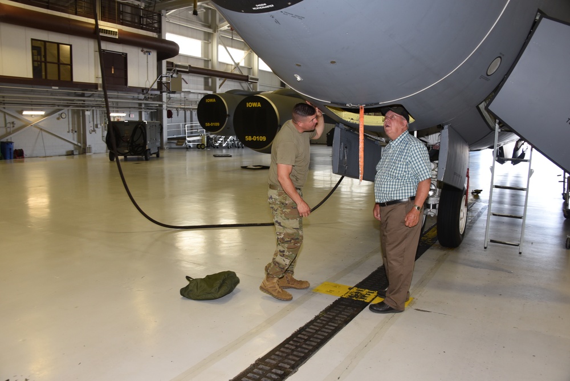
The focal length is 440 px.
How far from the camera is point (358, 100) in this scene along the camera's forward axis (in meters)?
3.08

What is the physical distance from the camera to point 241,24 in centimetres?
259

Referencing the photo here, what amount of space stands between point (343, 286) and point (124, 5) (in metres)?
20.3

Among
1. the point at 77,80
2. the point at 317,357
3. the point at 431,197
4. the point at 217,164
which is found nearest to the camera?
the point at 317,357

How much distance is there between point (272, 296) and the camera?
3.56m

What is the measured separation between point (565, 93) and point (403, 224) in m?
1.57

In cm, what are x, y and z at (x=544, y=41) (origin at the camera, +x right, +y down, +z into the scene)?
(191, -109, 322)

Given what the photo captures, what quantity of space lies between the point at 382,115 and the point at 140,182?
758 centimetres

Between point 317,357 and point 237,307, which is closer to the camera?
point 317,357

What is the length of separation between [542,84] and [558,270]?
6.64ft

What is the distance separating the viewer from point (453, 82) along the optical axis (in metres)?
3.02

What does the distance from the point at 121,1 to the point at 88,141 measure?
20.8 ft

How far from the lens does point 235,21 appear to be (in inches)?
102

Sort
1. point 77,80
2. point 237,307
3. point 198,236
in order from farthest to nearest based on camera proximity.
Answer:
1. point 77,80
2. point 198,236
3. point 237,307

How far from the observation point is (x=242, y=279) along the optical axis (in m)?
3.97

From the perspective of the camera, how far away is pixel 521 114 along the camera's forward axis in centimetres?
342

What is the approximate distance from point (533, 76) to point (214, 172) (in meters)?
9.97

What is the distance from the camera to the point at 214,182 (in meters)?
10.4

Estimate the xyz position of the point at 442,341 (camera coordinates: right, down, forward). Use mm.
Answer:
(1003, 966, 2797)

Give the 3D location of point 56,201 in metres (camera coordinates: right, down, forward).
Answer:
(-4.01, 0.18, 7.68)

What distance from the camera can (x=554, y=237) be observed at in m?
5.63

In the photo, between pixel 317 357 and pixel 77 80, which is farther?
pixel 77 80

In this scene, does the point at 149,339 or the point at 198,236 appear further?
the point at 198,236
